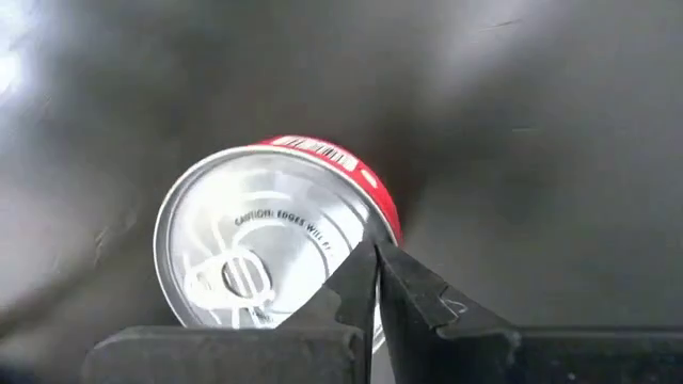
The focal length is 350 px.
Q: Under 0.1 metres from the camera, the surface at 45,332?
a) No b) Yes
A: a
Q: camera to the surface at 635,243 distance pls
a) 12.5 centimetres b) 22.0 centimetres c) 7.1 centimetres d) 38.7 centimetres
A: a
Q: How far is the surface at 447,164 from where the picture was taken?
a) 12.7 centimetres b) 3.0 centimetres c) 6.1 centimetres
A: a
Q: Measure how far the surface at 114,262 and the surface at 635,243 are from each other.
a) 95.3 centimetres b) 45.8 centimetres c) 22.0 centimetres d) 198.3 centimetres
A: c
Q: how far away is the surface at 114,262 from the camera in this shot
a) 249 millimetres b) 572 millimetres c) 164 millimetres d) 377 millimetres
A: c
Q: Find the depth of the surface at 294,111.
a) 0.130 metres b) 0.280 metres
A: a
